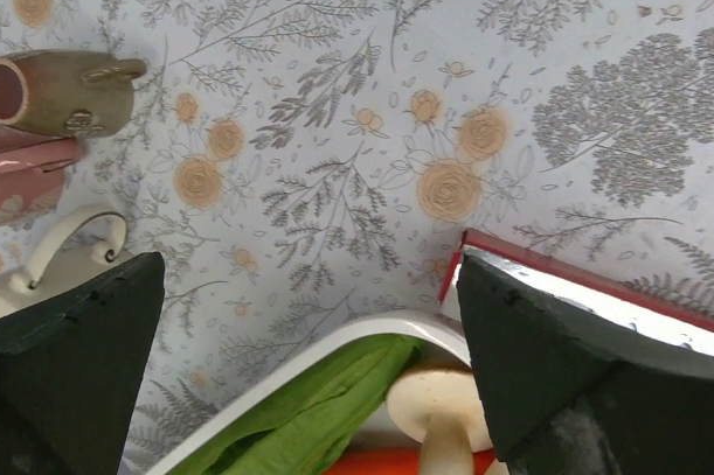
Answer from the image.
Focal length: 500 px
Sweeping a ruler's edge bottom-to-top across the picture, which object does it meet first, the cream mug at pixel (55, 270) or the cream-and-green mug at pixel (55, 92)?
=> the cream mug
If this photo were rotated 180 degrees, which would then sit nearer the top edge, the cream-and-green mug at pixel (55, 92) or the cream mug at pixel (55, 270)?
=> the cream mug
